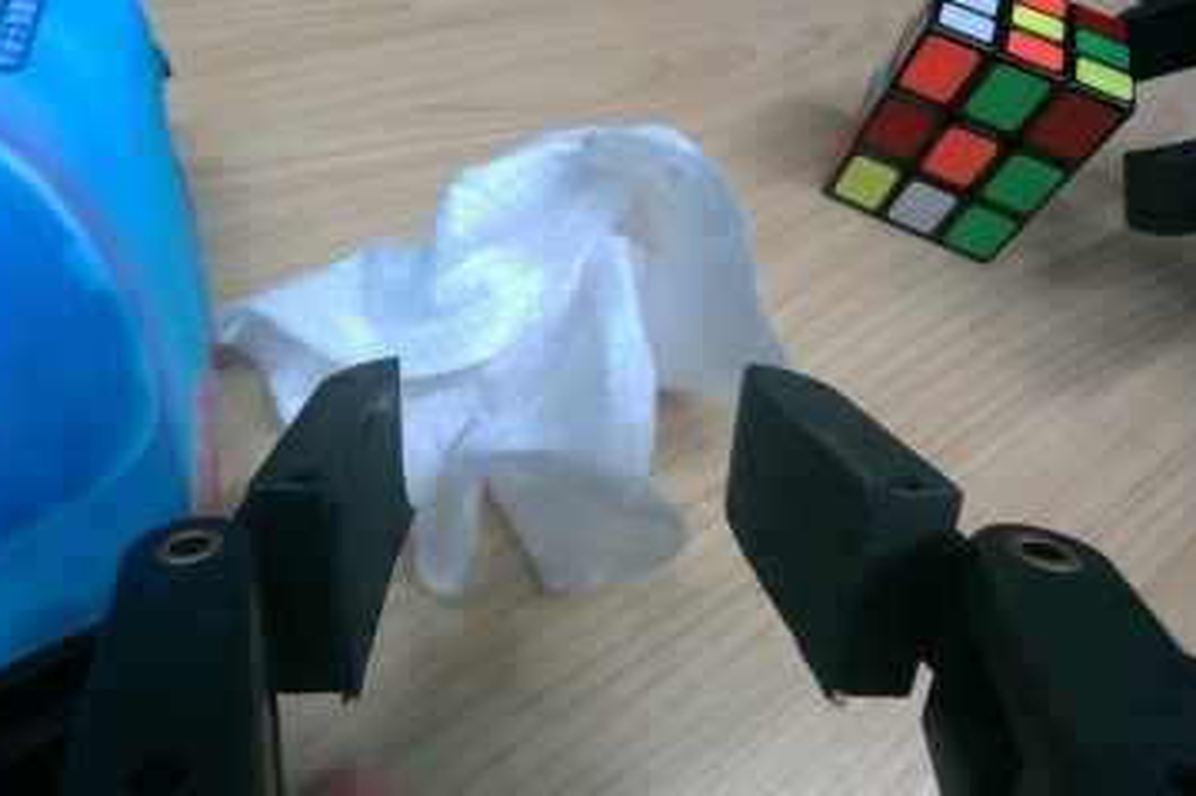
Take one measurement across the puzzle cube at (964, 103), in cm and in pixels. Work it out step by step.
True size ≈ 5.8 cm
Edge pixels: (888, 65), (1082, 162)
Apparent size = √((1082 - 888)² + (162 - 65)²) = 217 px
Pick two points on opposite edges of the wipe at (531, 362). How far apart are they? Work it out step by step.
True size ≈ 8.1 cm
Edge pixels: (439, 200), (649, 567)
Apparent size = √((649 - 439)² + (567 - 200)²) = 423 px
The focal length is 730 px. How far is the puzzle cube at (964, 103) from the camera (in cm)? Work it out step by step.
Distance = focal length × true size / apparent size = 730 × 5.8 / 217 = 19.5 cm
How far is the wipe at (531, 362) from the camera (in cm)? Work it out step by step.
Distance = focal length × true size / apparent size = 730 × 8.1 / 423 = 14.0 cm
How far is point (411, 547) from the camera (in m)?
0.14
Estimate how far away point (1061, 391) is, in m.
0.20
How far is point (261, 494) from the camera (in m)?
0.07
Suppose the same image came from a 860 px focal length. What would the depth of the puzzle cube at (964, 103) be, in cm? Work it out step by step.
Distance = focal length × true size / apparent size = 860 × 5.8 / 217 = 23.0 cm
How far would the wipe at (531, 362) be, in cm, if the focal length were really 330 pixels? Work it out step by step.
Distance = focal length × true size / apparent size = 330 × 8.1 / 423 = 6.3 cm
